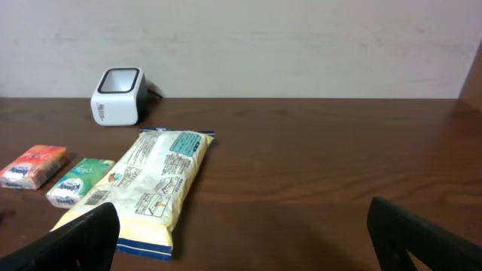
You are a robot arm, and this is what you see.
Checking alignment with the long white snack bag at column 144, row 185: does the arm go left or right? left
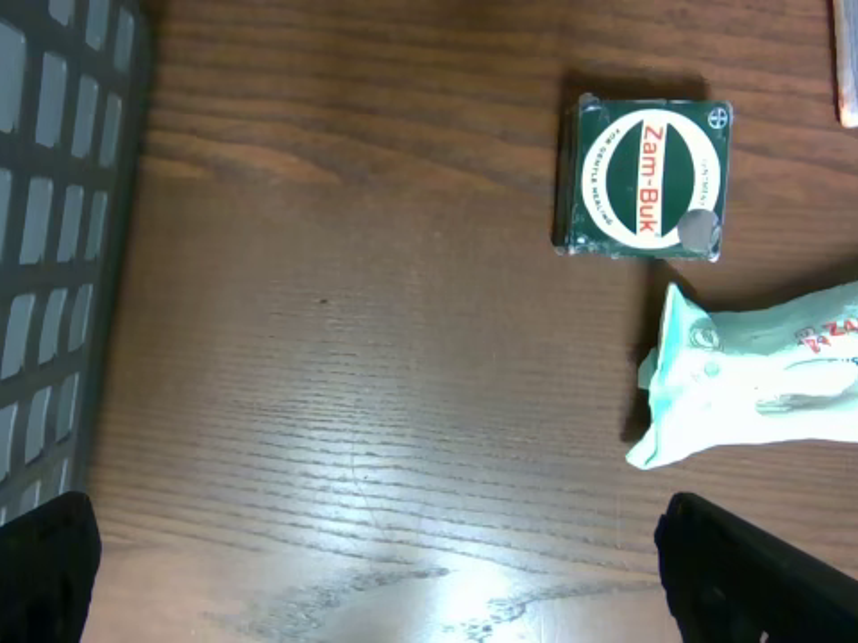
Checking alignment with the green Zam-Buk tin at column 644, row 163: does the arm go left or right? right
